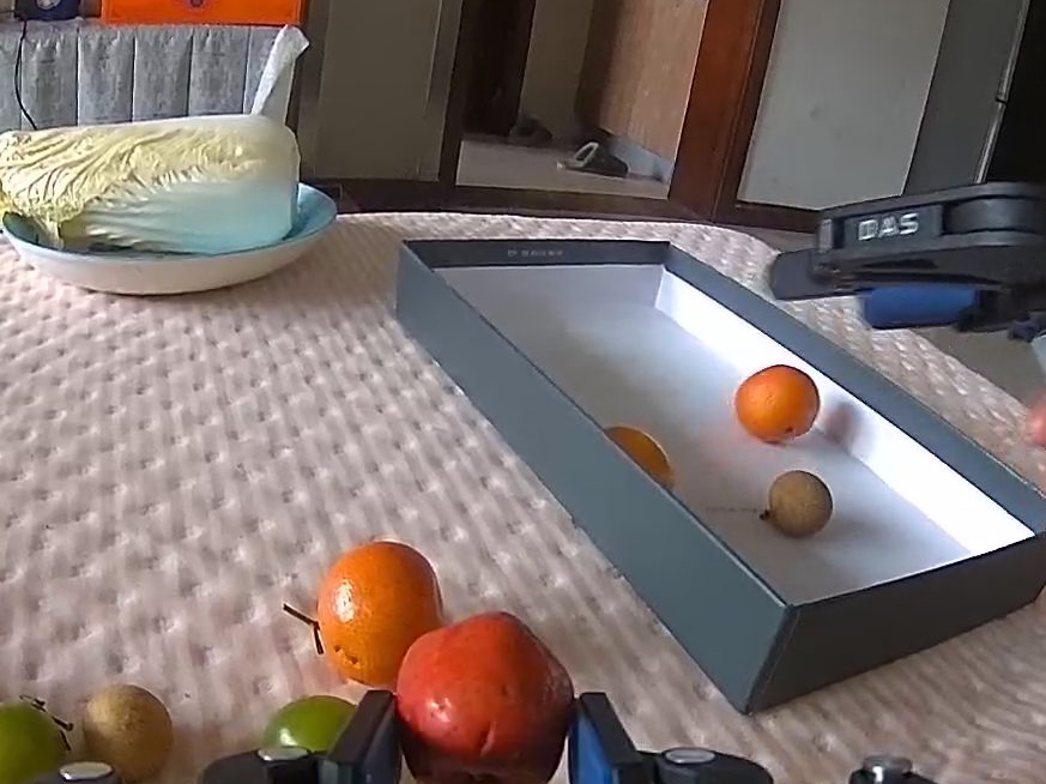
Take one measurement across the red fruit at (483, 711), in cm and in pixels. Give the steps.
Actual span ≈ 2.8 cm
Endpoints: (401, 724), (573, 699)
Span in the image = √((573 − 401)² + (724 − 699)²) = 174 px
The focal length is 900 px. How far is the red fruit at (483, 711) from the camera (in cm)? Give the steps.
Depth = focal length × actual span ÷ span in the image = 900 × 2.8 ÷ 174 = 14.5 cm
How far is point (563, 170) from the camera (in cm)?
305.9
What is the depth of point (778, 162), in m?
2.68
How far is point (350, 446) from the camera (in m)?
0.35
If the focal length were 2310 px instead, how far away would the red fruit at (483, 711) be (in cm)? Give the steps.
Depth = focal length × actual span ÷ span in the image = 2310 × 2.8 ÷ 174 = 37.2 cm
